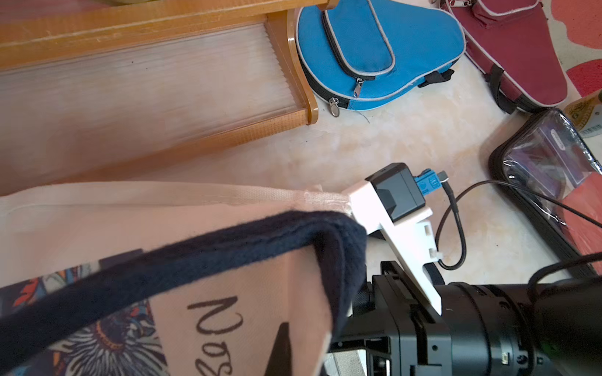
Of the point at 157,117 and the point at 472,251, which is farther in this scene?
the point at 472,251

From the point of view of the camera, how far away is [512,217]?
39.2 cm

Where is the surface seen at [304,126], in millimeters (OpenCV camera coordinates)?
(4, -82, 360)

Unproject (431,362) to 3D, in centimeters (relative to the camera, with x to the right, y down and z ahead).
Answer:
(7.5, 9.4, 14.4)

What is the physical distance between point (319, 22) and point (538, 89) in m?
0.372

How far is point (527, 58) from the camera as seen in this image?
1.434 feet

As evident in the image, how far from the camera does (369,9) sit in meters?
0.387

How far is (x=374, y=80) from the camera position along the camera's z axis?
360 mm

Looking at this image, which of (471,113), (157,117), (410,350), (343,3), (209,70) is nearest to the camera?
(410,350)

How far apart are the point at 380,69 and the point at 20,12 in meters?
0.365

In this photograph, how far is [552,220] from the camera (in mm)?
368

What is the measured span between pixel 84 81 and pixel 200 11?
234 millimetres

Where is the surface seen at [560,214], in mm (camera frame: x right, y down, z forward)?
(373, 37, 374)

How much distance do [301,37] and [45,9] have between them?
0.282 meters

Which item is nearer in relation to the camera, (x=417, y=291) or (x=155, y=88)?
(x=417, y=291)

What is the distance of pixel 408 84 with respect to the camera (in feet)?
1.247

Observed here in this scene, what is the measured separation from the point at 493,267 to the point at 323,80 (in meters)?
0.347

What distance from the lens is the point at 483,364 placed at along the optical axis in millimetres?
159

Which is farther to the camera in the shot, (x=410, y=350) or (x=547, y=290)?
(x=547, y=290)

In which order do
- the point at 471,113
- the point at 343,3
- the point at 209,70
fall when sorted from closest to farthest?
the point at 209,70, the point at 343,3, the point at 471,113

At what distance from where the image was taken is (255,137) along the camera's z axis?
32.1cm

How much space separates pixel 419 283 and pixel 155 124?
0.335 m

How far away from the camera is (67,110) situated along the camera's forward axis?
0.296 m
